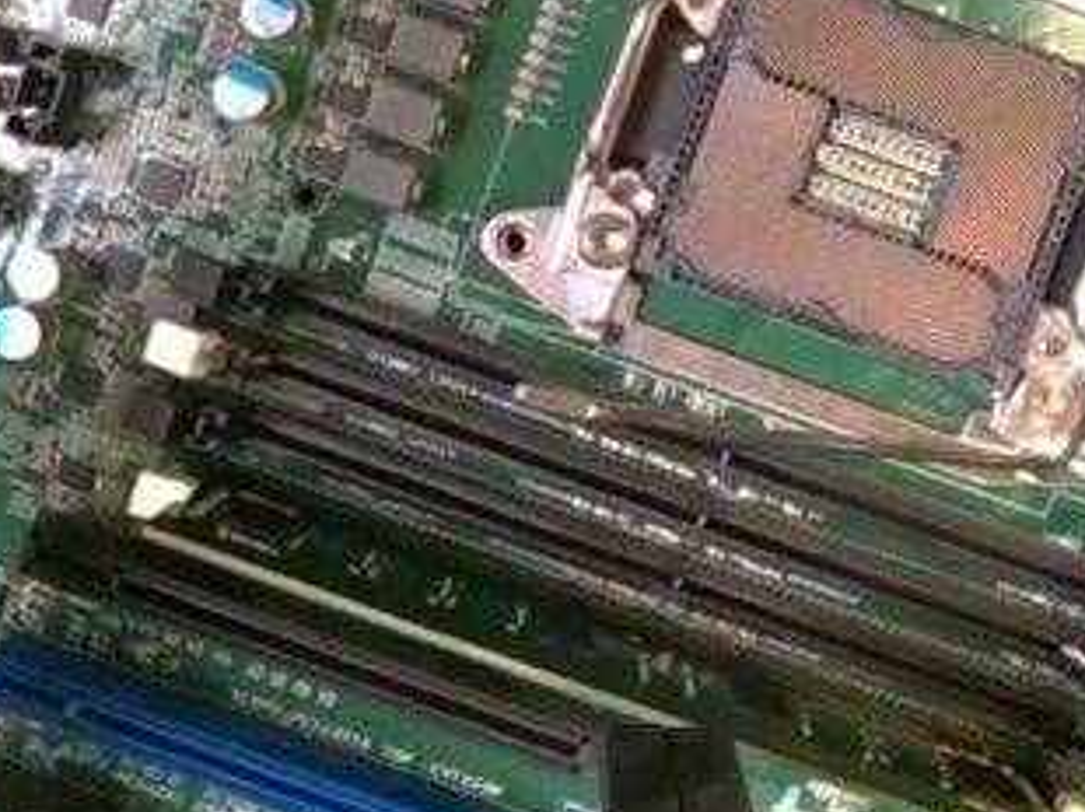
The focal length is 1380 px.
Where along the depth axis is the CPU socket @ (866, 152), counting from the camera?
8.3 in.
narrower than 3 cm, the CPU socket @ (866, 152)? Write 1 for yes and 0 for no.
0
